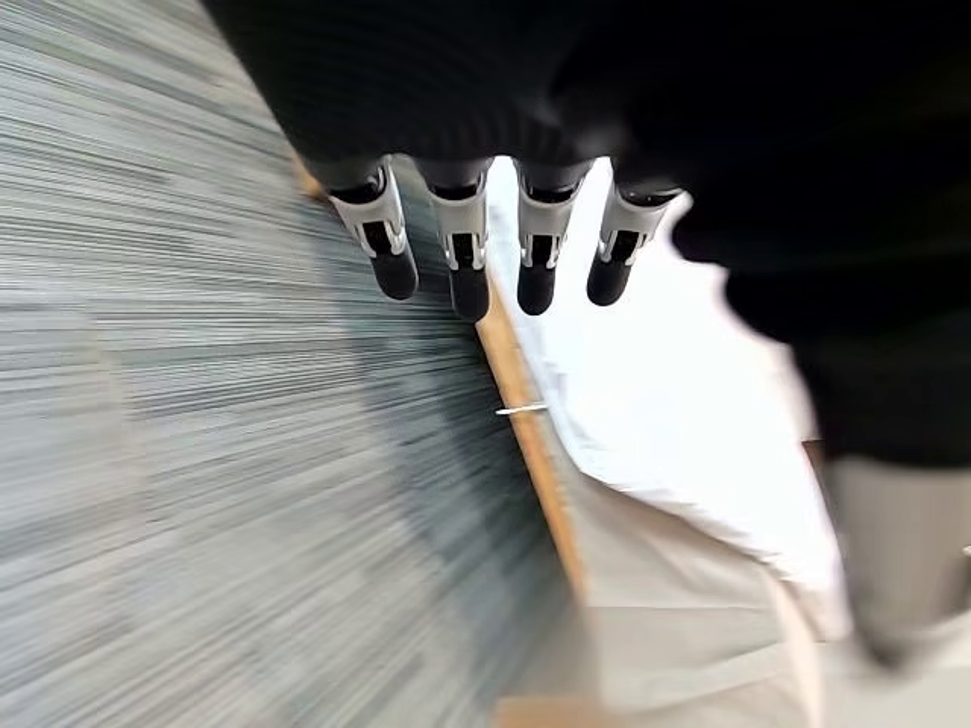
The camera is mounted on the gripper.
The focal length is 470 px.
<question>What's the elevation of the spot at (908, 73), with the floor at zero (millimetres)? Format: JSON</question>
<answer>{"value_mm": 589}</answer>
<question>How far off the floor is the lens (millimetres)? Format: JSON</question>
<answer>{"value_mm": 571}</answer>
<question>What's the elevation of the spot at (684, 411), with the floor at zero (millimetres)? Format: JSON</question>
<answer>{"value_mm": 443}</answer>
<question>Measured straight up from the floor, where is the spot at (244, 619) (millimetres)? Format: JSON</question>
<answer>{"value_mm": 0}</answer>
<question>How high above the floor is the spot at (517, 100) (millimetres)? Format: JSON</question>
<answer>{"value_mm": 552}</answer>
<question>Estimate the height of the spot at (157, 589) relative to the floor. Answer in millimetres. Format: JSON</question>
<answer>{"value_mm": 0}</answer>
